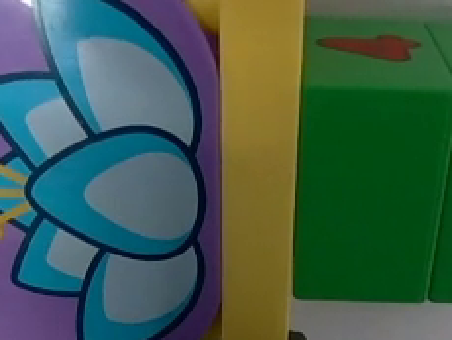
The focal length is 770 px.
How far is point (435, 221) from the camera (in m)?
0.113
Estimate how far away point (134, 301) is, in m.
0.114
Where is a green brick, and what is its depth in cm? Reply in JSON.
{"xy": [378, 81], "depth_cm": 10.4}
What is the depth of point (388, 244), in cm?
11.5
